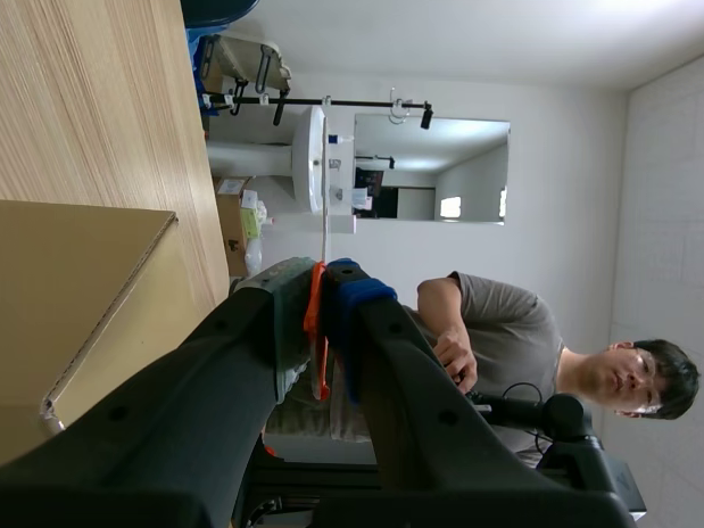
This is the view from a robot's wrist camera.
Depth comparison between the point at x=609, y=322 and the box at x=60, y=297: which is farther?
the point at x=609, y=322
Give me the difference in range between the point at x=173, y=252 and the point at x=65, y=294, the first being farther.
4 cm
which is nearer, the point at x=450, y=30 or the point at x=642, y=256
the point at x=450, y=30
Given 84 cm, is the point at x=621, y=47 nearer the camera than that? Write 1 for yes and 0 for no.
0
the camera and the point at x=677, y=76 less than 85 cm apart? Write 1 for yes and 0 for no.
0
